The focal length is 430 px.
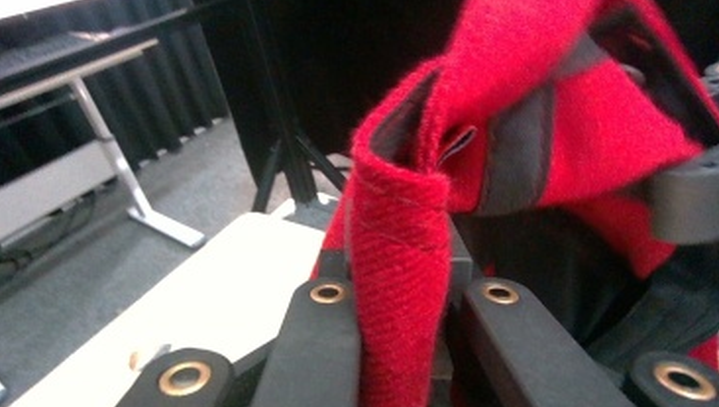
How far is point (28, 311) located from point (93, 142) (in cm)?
64.7

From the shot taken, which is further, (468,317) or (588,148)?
(588,148)

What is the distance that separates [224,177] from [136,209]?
41.2cm

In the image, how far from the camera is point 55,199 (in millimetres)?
1520

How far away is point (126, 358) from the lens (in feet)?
1.516

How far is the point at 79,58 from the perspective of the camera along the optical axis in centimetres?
101.0

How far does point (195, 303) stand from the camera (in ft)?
1.696

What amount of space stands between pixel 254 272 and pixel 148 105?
2.004 metres

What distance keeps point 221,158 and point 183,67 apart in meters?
0.572

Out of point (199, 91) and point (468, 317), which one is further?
point (199, 91)

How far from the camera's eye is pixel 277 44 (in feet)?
4.650

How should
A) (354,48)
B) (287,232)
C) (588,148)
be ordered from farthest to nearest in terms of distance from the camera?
(354,48), (287,232), (588,148)

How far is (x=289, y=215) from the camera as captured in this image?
5.513 ft

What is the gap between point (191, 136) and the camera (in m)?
2.461

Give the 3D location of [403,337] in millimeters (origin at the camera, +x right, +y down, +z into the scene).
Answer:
(7, 21, 68)

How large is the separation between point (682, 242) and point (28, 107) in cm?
215.4

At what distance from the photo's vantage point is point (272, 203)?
1.772 meters

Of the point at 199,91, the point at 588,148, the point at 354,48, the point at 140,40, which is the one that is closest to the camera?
the point at 588,148

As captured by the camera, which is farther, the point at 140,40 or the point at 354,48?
the point at 354,48

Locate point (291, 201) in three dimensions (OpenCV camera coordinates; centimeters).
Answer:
(-28.0, -0.8, 175.2)

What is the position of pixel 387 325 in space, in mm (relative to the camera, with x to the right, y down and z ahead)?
(5, 20, 68)

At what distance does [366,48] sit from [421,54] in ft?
0.669

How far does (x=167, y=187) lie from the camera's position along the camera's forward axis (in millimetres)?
2032
